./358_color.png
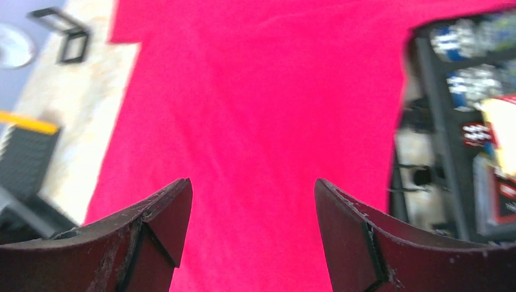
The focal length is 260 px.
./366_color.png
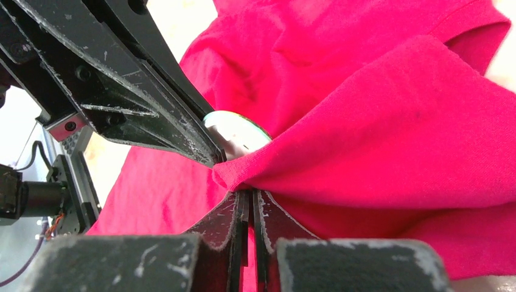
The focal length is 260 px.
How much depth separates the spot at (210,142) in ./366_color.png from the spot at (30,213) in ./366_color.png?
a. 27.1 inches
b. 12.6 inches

b

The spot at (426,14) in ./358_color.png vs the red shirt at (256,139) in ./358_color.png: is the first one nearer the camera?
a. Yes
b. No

a

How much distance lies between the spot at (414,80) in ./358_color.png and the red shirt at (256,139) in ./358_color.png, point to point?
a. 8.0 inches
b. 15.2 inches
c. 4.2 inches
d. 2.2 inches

a

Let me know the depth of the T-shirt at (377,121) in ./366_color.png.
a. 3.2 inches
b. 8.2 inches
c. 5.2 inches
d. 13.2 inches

c

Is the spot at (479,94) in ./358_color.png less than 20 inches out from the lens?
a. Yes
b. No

a

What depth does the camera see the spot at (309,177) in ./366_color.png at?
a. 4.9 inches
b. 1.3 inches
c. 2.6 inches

a

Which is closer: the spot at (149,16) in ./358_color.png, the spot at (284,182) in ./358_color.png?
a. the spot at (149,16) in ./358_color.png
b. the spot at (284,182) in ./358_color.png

b

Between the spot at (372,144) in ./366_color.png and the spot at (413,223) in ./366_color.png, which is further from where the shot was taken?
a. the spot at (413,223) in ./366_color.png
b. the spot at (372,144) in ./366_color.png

a

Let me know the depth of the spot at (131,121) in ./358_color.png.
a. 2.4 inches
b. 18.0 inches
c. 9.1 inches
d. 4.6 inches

b

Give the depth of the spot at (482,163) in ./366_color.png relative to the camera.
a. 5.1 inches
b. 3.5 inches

a

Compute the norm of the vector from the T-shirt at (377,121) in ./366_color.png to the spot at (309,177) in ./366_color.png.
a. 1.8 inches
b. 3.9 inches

a

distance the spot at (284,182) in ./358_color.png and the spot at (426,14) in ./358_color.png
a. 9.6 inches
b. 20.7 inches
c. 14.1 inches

a

